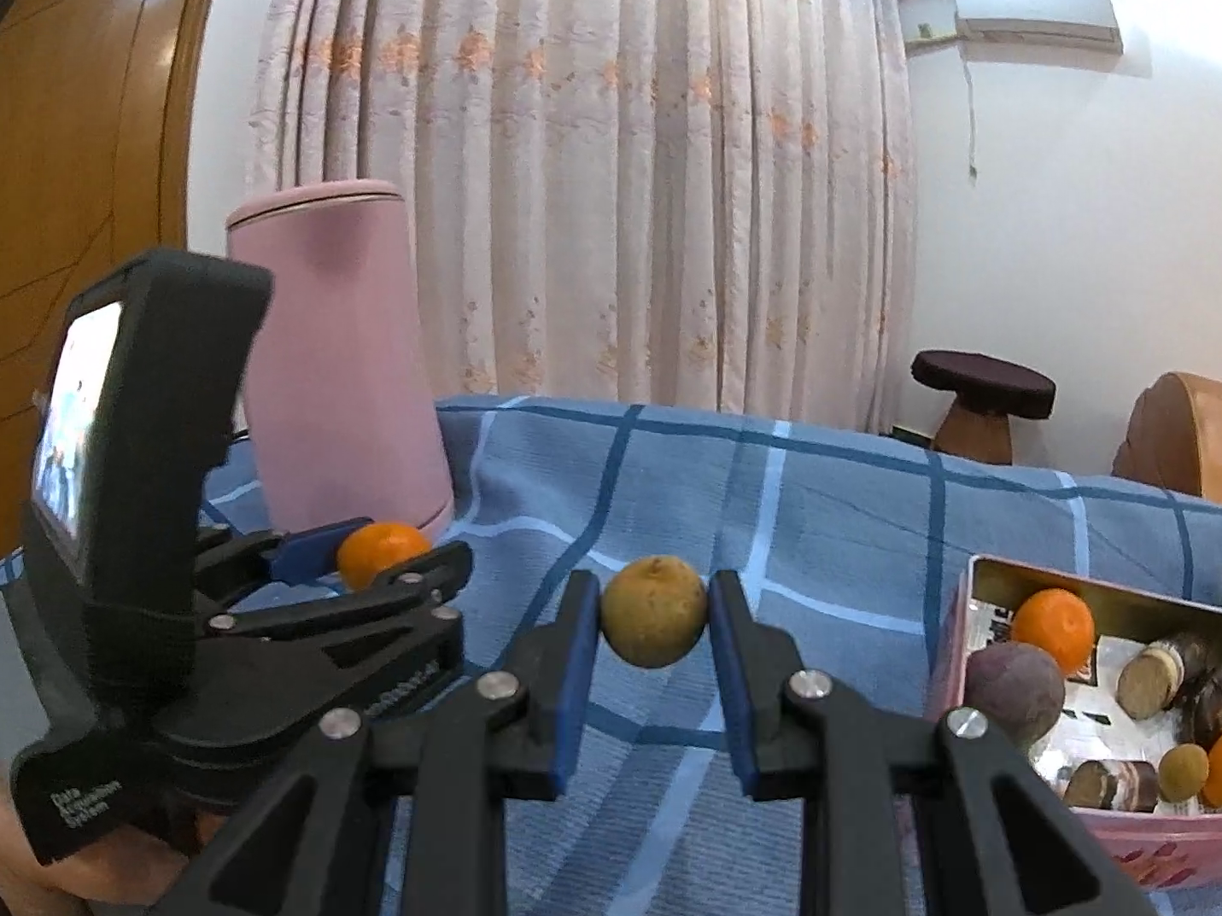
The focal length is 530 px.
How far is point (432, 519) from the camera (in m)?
0.321
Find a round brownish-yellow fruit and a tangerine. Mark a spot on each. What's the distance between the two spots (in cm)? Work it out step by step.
Round brownish-yellow fruit: at (653, 623), depth: about 10.9 cm
Tangerine: at (1054, 628), depth: about 17.9 cm
Gap across the image: about 19.3 cm
Depth gap = 17.9 - 10.9 = 7.0 cm
Distance = sqrt(gap across the image^2 + depth gap^2) = sqrt(19.3^2 + 7.0^2) = 20.5 cm
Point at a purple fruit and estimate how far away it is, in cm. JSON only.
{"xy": [1016, 691], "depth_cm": 13.9}
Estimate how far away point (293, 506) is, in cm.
26.4
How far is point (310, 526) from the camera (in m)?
0.268
